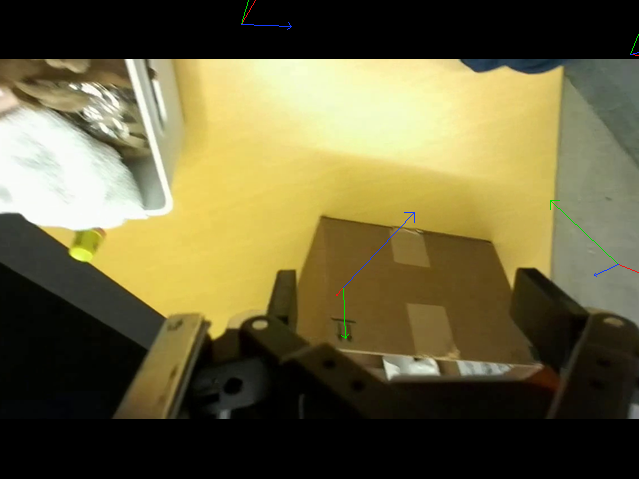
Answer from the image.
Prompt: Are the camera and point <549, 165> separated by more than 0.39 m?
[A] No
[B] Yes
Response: [B] Yes

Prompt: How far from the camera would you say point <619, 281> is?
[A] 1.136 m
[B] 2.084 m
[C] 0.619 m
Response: [C] 0.619 m

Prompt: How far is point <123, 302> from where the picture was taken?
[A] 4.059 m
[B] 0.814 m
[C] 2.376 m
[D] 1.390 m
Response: [C] 2.376 m

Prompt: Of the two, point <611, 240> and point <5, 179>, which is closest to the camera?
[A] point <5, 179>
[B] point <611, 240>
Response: [A] point <5, 179>

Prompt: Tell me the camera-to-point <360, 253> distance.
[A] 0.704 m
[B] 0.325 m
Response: [A] 0.704 m

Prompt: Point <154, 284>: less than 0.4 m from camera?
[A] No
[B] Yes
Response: [A] No

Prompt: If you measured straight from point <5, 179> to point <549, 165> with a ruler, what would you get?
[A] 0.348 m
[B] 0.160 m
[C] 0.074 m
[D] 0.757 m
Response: [D] 0.757 m

